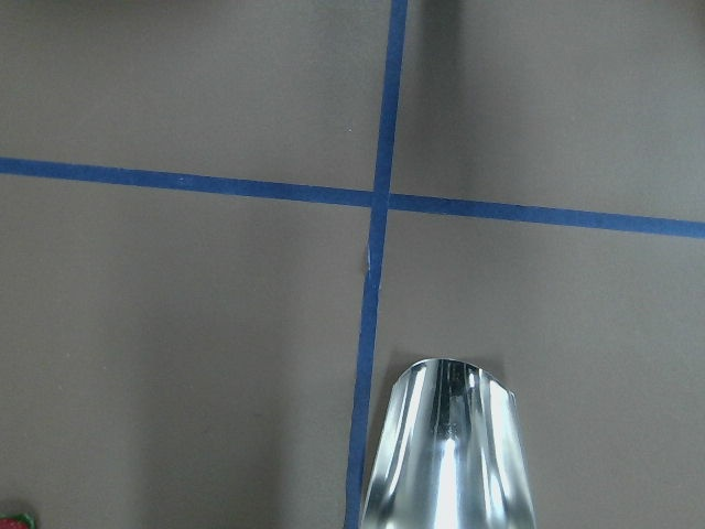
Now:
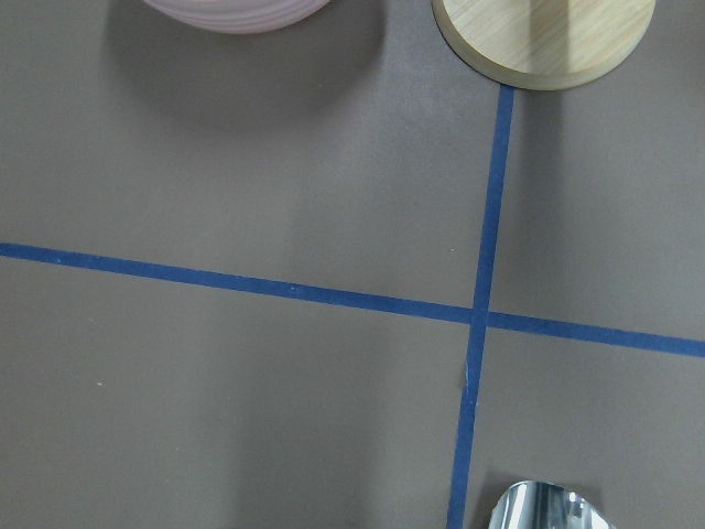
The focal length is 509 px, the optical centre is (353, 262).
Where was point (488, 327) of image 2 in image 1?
[389, 210]
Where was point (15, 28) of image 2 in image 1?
out of view
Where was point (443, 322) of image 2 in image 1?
[343, 207]
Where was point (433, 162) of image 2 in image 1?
[327, 36]
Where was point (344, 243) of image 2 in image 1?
[235, 127]
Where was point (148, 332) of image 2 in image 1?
[25, 234]
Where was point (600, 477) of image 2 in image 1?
[502, 350]
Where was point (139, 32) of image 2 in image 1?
out of view
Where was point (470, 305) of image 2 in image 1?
[371, 188]
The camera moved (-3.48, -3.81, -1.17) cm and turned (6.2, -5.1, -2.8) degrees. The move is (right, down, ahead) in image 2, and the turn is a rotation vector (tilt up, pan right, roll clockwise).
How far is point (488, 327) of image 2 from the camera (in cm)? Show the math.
In image 1: (389, 210)
Lens distortion: small
With the camera's turn undone = (389, 210) rotated by (-6.2, 5.1, 2.8) degrees = (436, 268)
Parallax in y = 268 - 327 = -59 px
Pixels from centre = 268 - 262 = 6 px
Depth = (focal length × move down - pixels from centre × move ahead) / parallax = (509 × (-3.81) - 6 × (-1.17)) / (-59) = (-1939.29 - (-7.02)) / (-59) = -1932.27 / (-59) = 32.8 cm
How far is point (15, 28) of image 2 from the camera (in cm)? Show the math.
In image 1: out of view, so can't triangulate
Depth by eye ≈ 37.6 cm
